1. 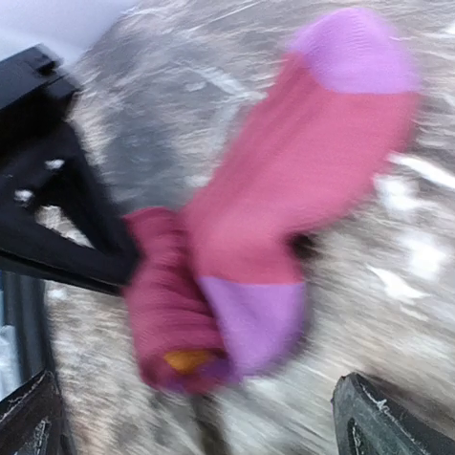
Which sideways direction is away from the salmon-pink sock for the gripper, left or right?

Left.

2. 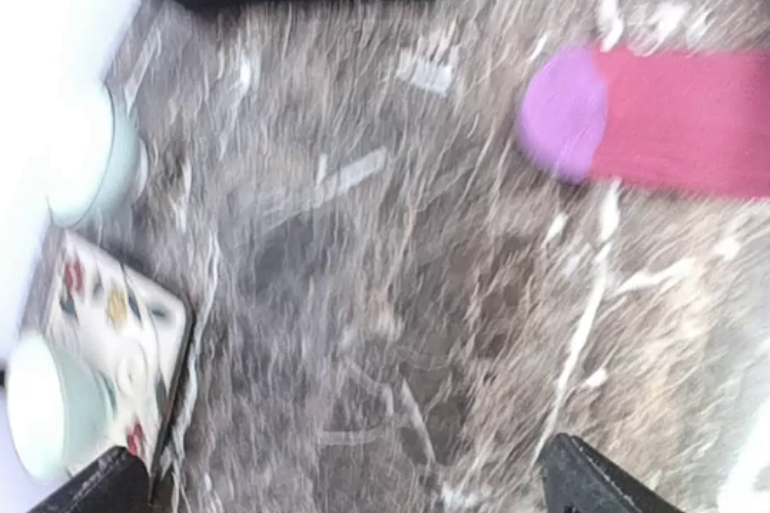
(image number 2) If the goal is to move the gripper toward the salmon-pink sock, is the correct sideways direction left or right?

Right.

